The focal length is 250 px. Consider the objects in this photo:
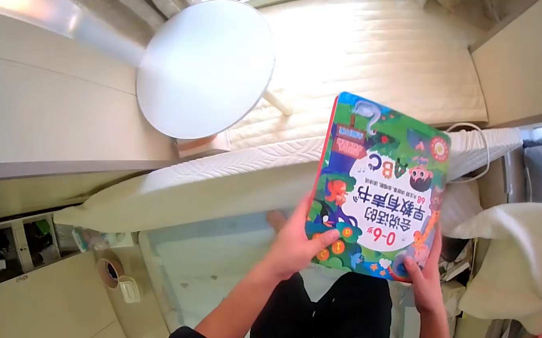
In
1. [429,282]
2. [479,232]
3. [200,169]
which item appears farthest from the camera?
[479,232]

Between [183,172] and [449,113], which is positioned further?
[449,113]

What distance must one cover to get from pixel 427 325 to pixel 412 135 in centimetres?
34.6

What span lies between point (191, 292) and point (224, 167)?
1.140 m

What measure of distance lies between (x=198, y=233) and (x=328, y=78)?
1.028 m

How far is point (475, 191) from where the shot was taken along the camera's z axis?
83.8 centimetres

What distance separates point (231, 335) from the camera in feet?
1.106

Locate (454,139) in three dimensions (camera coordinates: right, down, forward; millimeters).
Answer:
(535, -97, 579)

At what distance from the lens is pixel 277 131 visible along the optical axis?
0.829 m

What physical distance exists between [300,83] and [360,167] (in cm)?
51.3

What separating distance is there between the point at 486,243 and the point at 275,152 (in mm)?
1140

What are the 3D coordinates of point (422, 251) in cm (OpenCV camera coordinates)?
(27.2, 14.1, 36.6)

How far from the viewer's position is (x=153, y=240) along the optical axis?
4.373 ft

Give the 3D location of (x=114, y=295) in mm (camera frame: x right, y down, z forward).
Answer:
(-1429, 1120, 1698)

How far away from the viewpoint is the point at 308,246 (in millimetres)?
347

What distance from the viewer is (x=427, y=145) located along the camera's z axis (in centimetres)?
39.2

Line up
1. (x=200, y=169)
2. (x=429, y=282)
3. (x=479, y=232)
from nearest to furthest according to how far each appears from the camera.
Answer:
(x=429, y=282), (x=200, y=169), (x=479, y=232)

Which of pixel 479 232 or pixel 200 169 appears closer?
pixel 200 169

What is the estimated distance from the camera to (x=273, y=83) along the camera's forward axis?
0.817 metres

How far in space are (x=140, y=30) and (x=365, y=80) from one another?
0.746 m

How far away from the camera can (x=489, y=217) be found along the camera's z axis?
0.653m

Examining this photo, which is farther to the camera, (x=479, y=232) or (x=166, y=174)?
(x=479, y=232)

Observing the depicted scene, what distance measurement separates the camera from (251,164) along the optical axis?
22.35 inches
